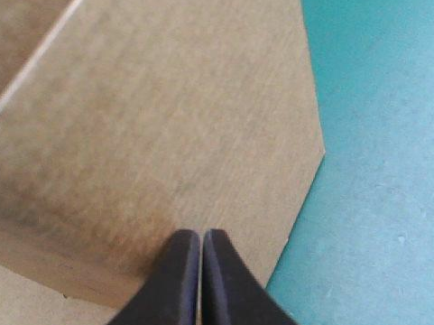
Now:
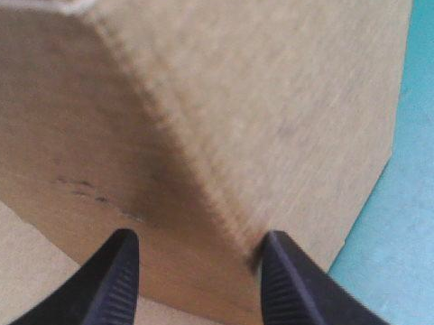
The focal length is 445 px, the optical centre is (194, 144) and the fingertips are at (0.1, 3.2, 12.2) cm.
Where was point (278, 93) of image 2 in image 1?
[165, 167]
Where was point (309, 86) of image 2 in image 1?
[200, 147]
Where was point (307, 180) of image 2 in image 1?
[224, 211]
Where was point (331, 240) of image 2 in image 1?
[270, 244]
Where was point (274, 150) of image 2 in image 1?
[176, 205]
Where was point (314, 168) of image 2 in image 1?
[230, 199]
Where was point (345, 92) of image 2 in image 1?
[248, 132]
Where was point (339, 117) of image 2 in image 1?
[247, 152]
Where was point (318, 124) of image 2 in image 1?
[223, 166]
